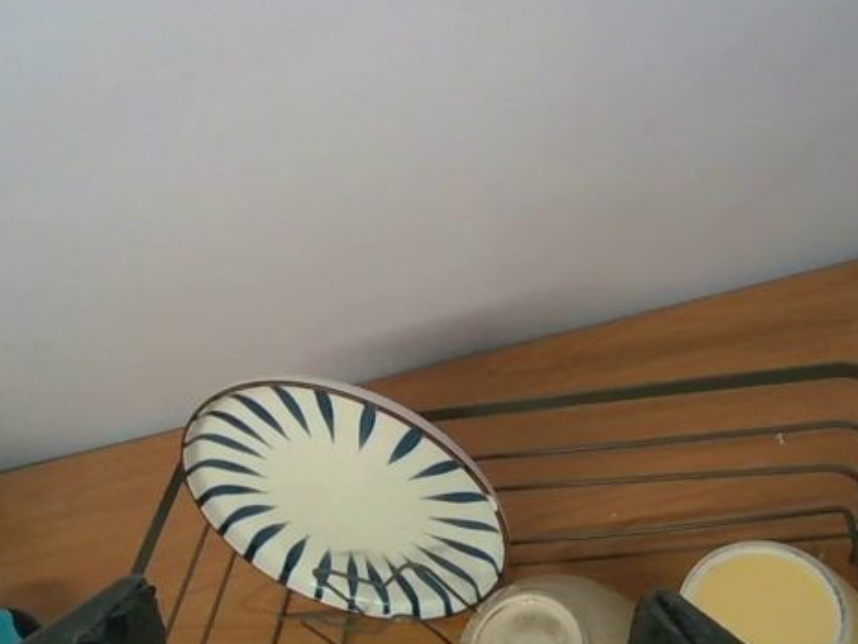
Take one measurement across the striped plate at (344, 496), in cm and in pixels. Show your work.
True size ≈ 19.7 cm
Edges: (190, 420), (500, 575)
Apparent size = √((500 − 190)² + (575 − 420)²) = 347 px
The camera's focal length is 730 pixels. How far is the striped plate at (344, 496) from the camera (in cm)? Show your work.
Distance from the camera = focal length × true size ÷ apparent size = 730 × 19.7 ÷ 347 = 41.4 cm
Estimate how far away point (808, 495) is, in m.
0.400
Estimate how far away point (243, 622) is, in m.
0.536
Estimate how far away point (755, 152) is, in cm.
44.5
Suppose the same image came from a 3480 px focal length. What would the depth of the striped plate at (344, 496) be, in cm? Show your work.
Distance from the camera = focal length × true size ÷ apparent size = 3480 × 19.7 ÷ 347 = 197.6 cm
